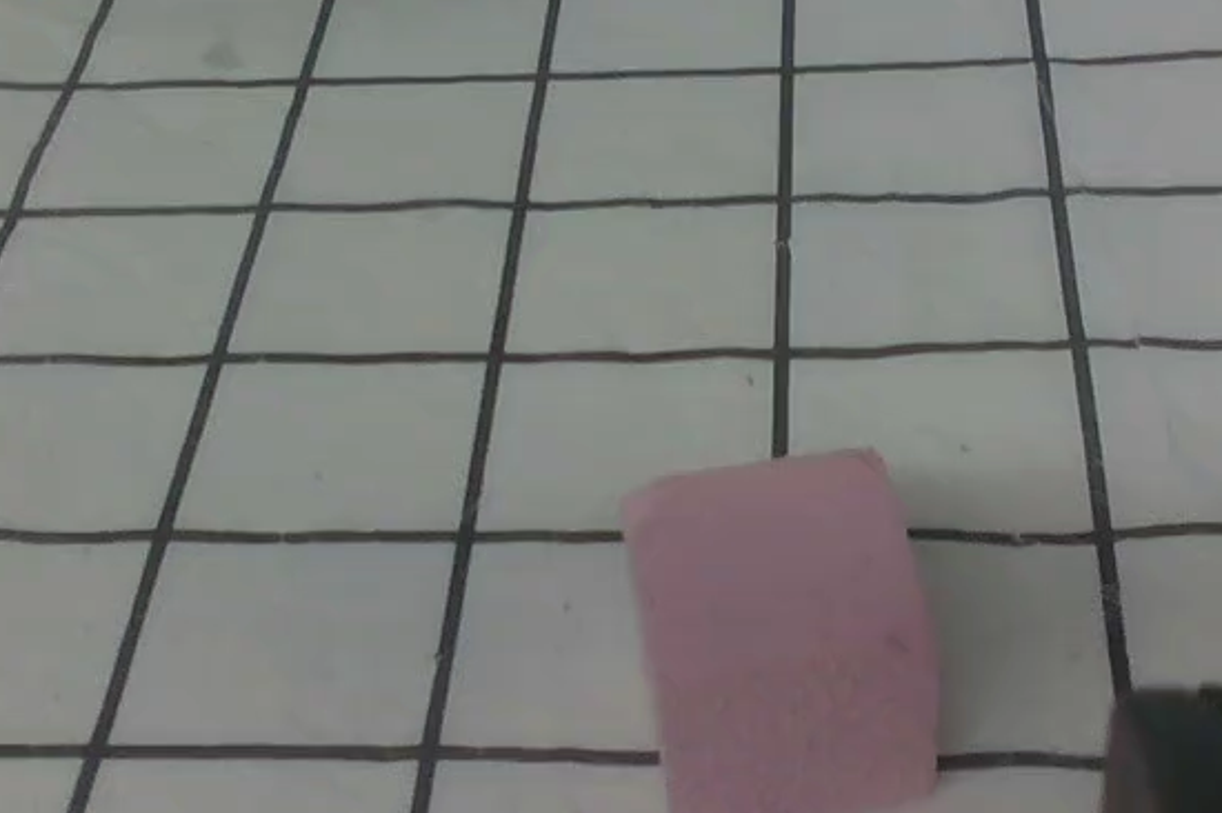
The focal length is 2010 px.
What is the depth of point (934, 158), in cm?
37.1
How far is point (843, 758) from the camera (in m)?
0.260
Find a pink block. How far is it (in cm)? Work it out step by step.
Pixel: (769, 551)
Endpoints: (647, 663), (926, 618)
Size in pixels = sqrt((926 - 647)^2 + (663 - 618)^2) = 283 px
Real size ≈ 3.5 cm
Depth = focal length * real size / size in pixels = 2010 * 3.5 / 283 = 24.9 cm
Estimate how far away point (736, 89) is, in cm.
39.1
